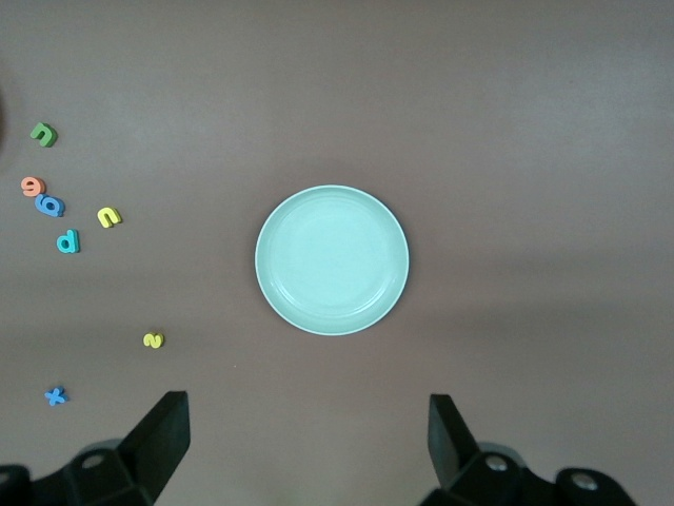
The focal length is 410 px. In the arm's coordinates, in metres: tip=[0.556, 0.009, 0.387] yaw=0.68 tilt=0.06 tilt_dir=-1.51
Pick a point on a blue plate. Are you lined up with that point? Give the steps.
Blue plate: at (331, 252)
Spot straight below the gripper: (338, 252)
Gap right in the picture ≈ -0.010 m
Gap up in the picture ≈ 0.000 m
Picture right, in the arm's axes = (cos(yaw), sin(yaw)) = (cos(0.68), sin(0.68)) = (0.778, 0.629)
Picture up, in the arm's axes = (-sin(yaw), cos(yaw)) = (-0.629, 0.778)
Move = gap right · picture right + gap up · picture up = -0.010 · (0.778, 0.629) + 0.000 · (-0.629, 0.778) = (-0.008, -0.006) m
Goal = tip + move = (0.556, 0.009) + (-0.008, -0.006) = (0.548, 0.003) m
Length of the move = √((-0.008)² + (-0.006)²) = 0.010 m
Lined up (within 0.02 m)? 0.010 < 0.02, so yes
